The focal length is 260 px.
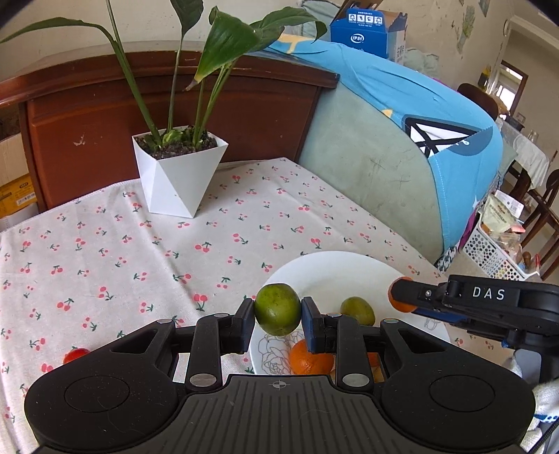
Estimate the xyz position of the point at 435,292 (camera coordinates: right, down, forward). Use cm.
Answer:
(10.7, 3.5, 15.6)

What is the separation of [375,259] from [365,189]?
0.182 meters

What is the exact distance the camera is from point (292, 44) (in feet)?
1.393

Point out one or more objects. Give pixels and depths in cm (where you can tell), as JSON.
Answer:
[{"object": "white plate", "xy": [335, 271], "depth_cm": 26.3}, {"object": "blue cloth", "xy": [402, 115], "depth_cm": 32.6}, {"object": "brown wooden headboard", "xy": [87, 115], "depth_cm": 20.0}, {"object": "green fruit", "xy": [357, 310], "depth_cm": 20.9}, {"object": "white angular plant pot", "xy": [180, 175], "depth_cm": 24.0}, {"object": "red cherry tomato", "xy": [74, 354]}]

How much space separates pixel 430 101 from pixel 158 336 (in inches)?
15.91

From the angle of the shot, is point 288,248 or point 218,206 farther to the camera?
point 218,206

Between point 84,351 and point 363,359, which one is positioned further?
point 84,351

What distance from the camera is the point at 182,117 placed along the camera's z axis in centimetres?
28.7

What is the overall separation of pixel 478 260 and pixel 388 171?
3.275 feet

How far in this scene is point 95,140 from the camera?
0.227 m

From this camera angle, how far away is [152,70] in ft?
0.675

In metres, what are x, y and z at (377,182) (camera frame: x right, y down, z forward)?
(0.158, -0.097, 0.401)

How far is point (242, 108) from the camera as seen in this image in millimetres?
336

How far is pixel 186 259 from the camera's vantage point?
0.240 meters

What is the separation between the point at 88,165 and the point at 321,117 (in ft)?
1.272

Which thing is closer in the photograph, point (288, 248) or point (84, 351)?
point (84, 351)

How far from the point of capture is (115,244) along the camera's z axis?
0.230 meters

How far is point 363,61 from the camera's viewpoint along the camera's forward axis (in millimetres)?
342
